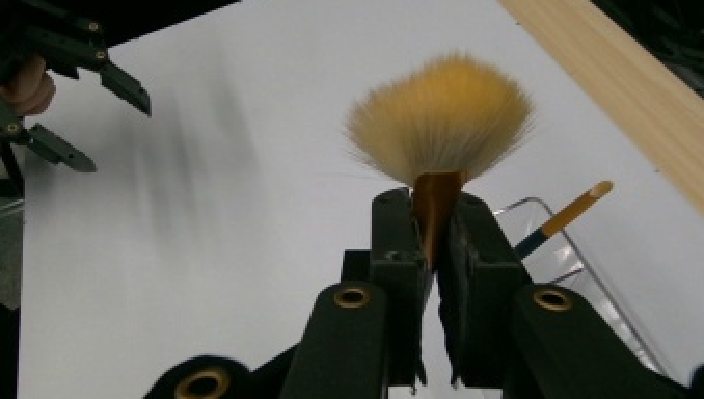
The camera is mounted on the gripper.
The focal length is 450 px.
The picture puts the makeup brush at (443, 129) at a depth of 9 cm.
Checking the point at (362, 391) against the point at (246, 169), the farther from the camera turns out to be the point at (246, 169).
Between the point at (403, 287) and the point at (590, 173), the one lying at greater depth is the point at (590, 173).
